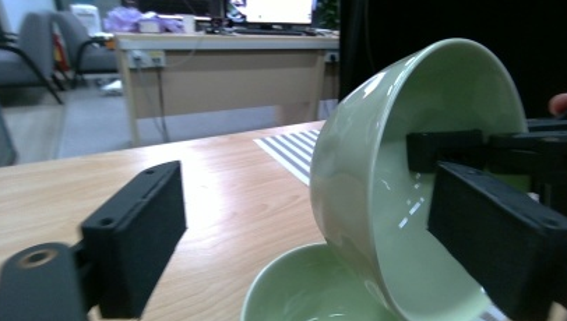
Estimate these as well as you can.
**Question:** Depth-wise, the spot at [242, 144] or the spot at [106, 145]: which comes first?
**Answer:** The spot at [242, 144]

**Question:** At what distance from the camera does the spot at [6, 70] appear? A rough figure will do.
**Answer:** 2.4 meters

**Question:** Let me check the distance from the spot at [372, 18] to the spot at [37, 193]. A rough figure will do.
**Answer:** 1.4 meters

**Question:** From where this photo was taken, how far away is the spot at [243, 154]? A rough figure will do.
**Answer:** 0.5 meters

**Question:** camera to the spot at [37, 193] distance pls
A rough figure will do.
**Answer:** 0.4 meters

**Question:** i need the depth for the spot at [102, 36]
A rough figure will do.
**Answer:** 3.1 meters

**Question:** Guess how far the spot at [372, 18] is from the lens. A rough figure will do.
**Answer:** 1.4 meters

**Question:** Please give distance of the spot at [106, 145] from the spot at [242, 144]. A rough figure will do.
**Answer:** 1.8 meters

